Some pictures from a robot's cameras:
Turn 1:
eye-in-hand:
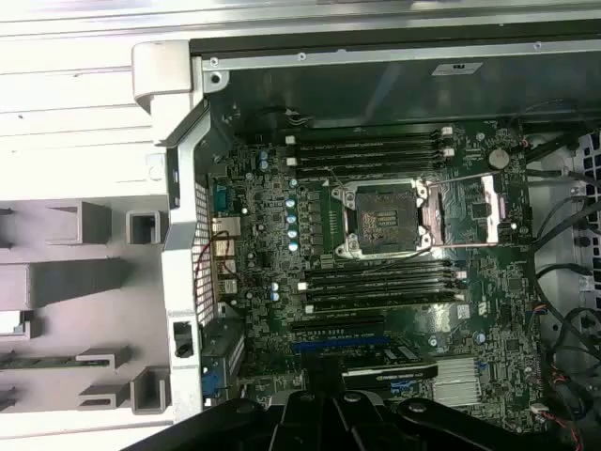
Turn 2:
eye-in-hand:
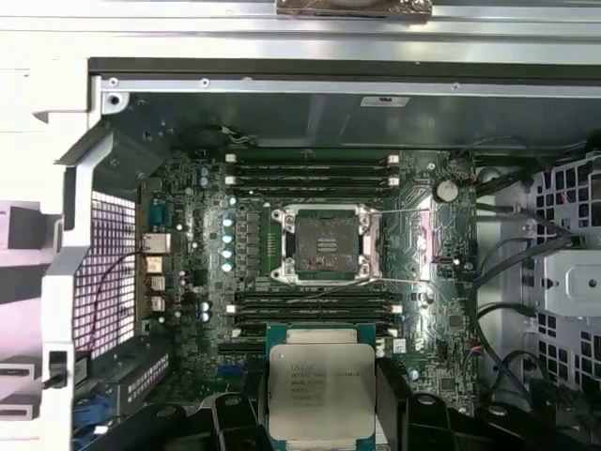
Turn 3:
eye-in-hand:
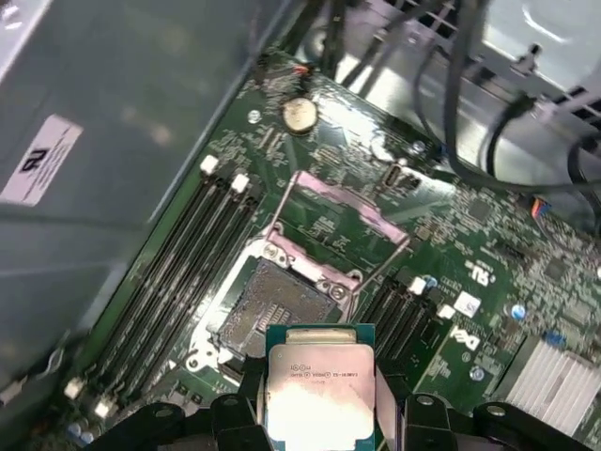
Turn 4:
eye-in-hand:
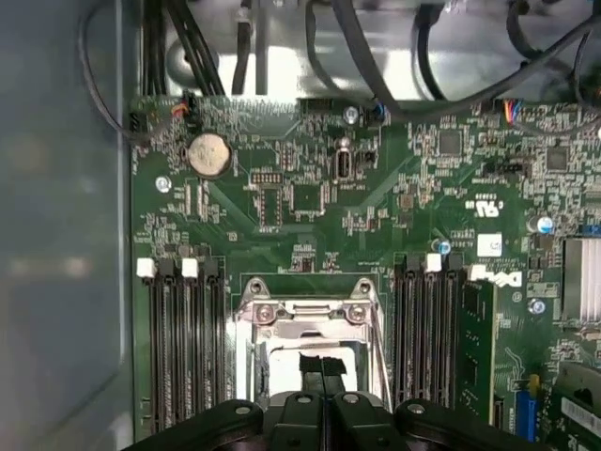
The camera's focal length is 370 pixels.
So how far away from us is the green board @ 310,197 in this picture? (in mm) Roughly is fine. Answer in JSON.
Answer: {"result_mm": 192}
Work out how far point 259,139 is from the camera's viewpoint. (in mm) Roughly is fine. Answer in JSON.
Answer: {"result_mm": 190}
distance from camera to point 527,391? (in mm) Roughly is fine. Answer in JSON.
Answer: {"result_mm": 197}
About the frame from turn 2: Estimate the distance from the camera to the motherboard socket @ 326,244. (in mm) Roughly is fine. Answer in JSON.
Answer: {"result_mm": 348}
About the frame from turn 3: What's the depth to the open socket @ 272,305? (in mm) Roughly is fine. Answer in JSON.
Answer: {"result_mm": 222}
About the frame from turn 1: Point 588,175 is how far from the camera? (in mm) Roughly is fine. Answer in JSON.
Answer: {"result_mm": 369}
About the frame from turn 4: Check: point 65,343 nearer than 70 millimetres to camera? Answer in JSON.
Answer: {"result": false}
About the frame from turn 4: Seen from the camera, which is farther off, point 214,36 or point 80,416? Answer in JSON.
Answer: {"result": "point 214,36"}
